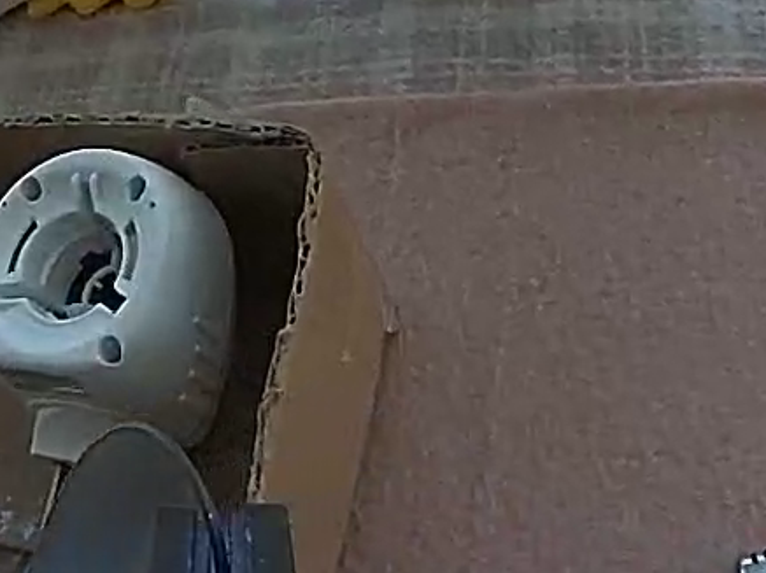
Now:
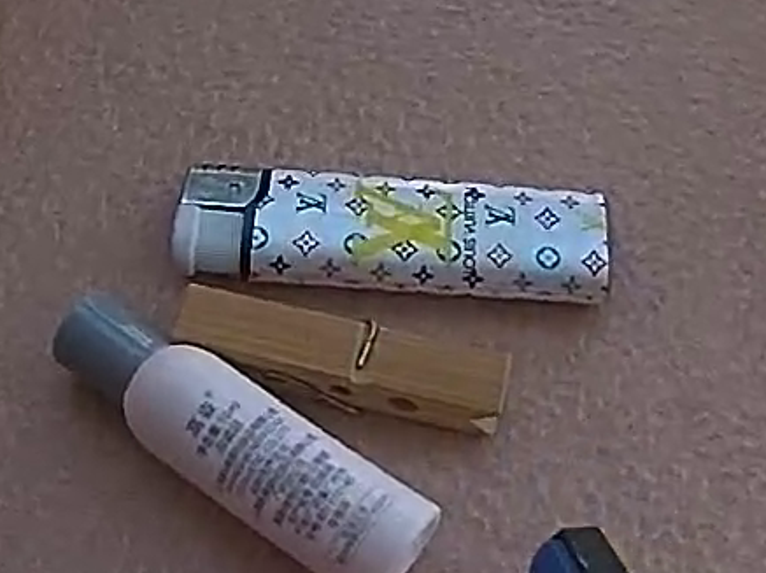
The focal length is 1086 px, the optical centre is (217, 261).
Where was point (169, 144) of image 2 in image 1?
[696, 533]
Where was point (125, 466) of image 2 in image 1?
out of view
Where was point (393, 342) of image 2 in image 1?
out of view
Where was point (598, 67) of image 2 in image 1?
out of view
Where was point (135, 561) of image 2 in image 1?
out of view
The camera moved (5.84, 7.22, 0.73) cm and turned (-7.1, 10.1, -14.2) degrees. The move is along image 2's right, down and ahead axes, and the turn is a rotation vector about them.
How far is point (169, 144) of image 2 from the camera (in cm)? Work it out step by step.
In image 1: (696, 533)
Lens distortion: too large to triangulate
Depth ≈ 21.9 cm
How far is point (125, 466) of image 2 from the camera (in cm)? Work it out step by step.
In image 1: out of view, so can't triangulate
Depth ≈ 18.6 cm
